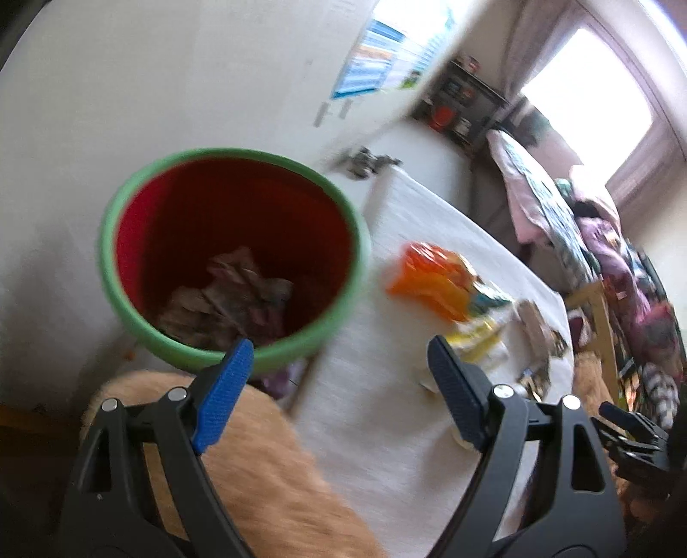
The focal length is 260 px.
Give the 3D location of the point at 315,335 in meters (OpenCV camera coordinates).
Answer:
(-0.019, 0.048, 0.187)

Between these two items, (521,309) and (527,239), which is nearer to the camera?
(521,309)

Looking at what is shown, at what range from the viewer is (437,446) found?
20.0 centimetres

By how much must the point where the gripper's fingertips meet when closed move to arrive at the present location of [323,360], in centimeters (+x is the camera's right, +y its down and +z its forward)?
(-1.5, 4.0, 7.9)

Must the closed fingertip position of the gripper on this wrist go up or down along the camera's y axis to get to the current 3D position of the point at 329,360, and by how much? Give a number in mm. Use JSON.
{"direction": "down", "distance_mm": 41}

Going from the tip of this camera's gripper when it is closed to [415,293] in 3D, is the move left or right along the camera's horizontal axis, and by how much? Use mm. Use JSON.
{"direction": "right", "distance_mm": 81}

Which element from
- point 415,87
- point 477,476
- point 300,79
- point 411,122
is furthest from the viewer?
point 411,122

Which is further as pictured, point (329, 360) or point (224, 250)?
point (224, 250)

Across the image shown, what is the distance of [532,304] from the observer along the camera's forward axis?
0.348 m

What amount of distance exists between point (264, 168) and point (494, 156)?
1690 millimetres

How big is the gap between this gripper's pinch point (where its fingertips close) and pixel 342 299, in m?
0.079

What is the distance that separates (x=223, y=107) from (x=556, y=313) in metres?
0.777

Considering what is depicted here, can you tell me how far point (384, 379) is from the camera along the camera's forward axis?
0.727ft

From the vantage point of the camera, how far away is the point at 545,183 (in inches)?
48.86

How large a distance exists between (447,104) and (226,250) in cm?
262.9

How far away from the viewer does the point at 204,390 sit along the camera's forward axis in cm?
7.2

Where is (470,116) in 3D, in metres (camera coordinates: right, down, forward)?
(1.324, -1.571, 2.146)

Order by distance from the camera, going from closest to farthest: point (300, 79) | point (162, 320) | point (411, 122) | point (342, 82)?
point (162, 320) → point (300, 79) → point (342, 82) → point (411, 122)

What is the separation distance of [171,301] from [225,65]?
34.9 cm

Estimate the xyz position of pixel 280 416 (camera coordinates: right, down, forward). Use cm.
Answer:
(-3.7, 9.0, 14.0)

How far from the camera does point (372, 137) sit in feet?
4.611

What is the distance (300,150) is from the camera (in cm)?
74.8

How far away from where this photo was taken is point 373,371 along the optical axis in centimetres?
22.2

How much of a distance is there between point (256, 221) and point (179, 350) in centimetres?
22.9

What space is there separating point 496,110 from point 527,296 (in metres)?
2.560

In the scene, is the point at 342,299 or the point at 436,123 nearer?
the point at 342,299

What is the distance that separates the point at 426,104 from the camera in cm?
208.9
